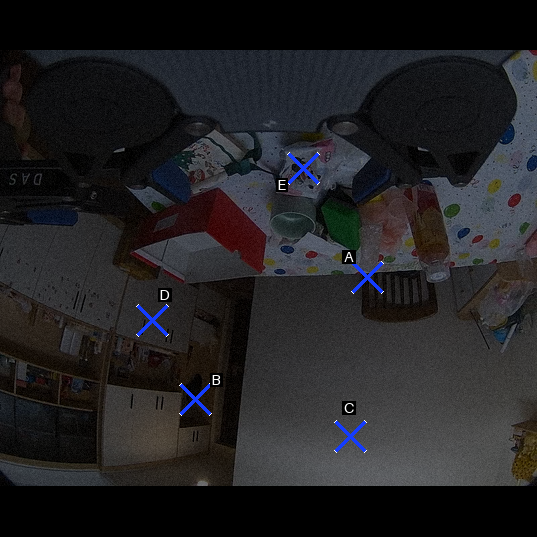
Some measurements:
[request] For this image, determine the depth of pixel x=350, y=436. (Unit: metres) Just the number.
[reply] 1.06
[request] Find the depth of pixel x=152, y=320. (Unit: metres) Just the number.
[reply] 2.19
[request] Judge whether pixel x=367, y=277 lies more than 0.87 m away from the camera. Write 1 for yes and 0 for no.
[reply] 1
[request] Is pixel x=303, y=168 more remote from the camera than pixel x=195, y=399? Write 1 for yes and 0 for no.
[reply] 0
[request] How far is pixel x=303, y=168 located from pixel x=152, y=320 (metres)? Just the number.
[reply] 2.28
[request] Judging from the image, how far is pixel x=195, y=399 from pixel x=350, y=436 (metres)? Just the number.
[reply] 2.52
